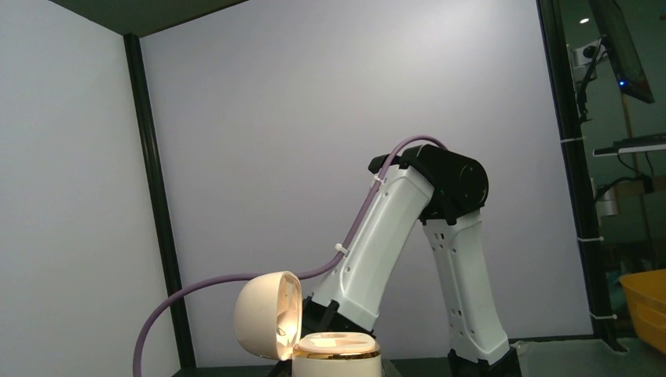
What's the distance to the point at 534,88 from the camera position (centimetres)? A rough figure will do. approx. 72 centimetres
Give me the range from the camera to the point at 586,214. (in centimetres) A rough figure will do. approx. 68 centimetres
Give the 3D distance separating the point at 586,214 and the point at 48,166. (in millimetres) approx. 1099 millimetres
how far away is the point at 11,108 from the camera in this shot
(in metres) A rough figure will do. approx. 0.65 metres
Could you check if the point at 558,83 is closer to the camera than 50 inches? yep
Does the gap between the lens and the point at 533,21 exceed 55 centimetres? yep
